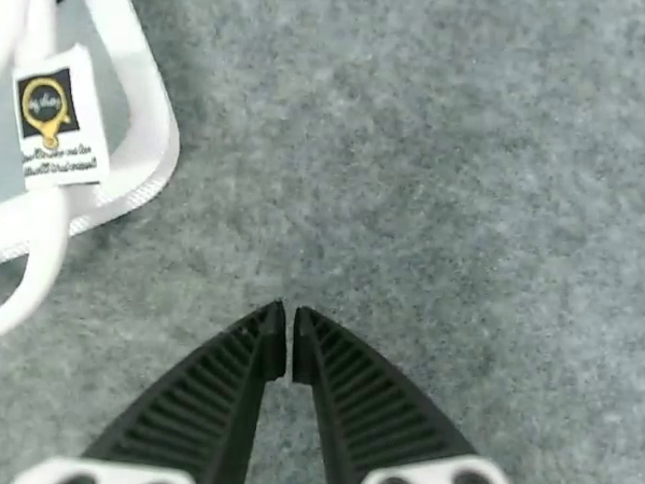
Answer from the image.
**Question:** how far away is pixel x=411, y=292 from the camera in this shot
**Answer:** 5.7 inches

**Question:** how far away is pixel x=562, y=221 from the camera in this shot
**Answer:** 5.8 inches

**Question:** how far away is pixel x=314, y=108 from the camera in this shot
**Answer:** 5.9 inches

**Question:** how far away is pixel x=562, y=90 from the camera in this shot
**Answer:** 5.9 inches

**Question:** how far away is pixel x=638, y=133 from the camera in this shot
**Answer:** 5.9 inches

